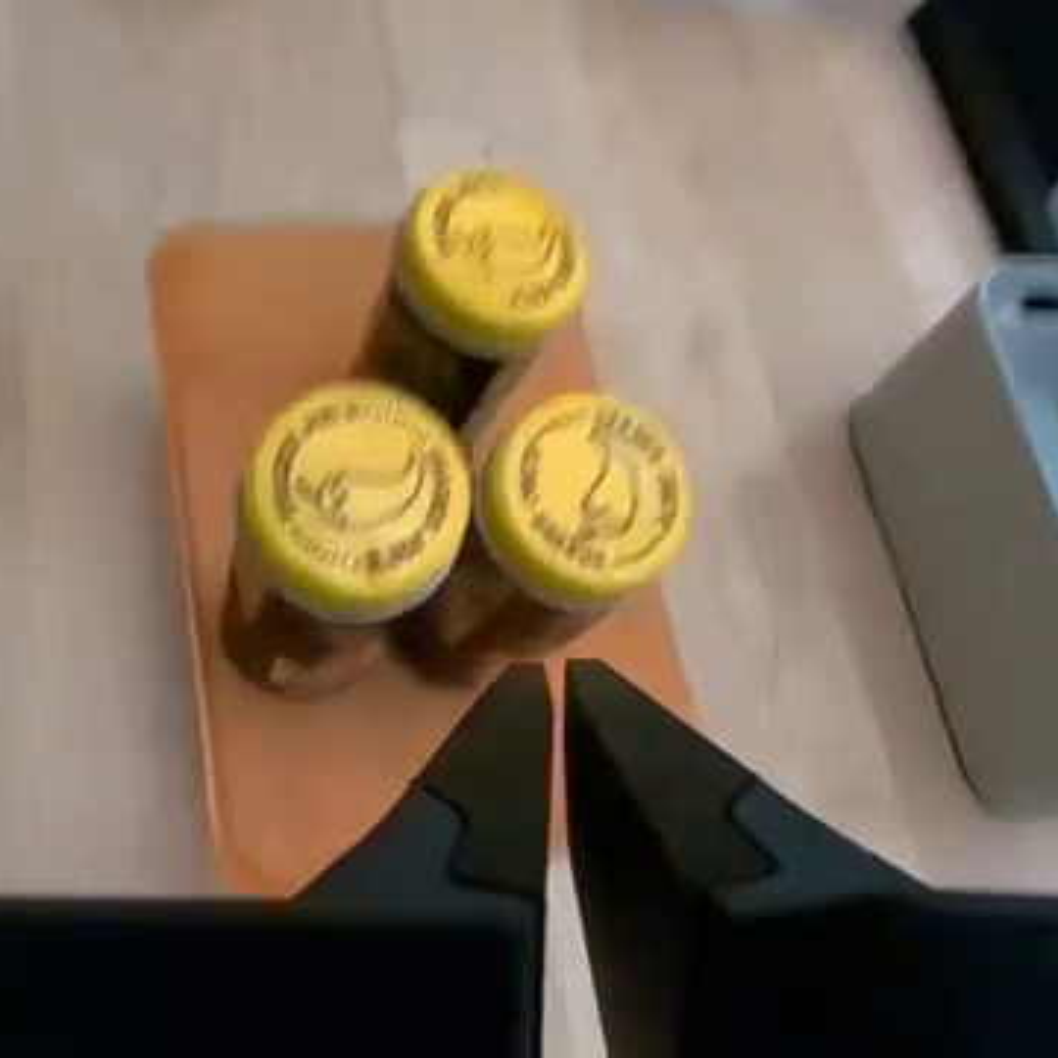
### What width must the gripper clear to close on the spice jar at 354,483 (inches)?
1.7

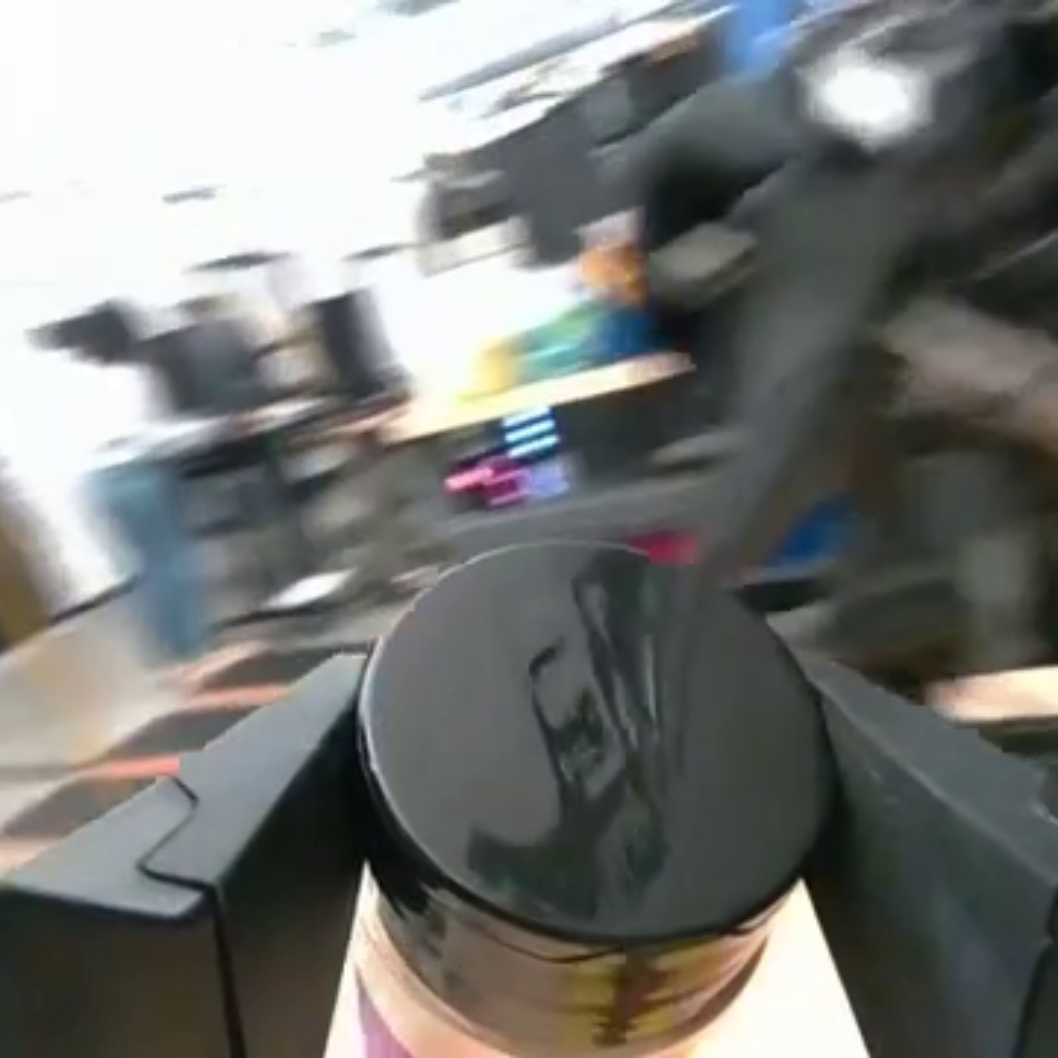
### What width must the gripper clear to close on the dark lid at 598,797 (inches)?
1.7

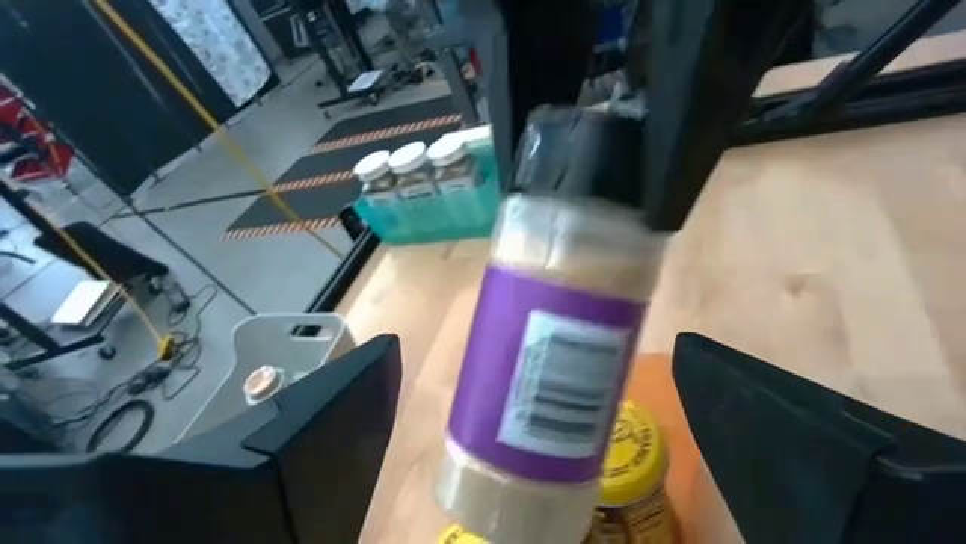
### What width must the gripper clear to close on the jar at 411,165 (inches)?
1.8

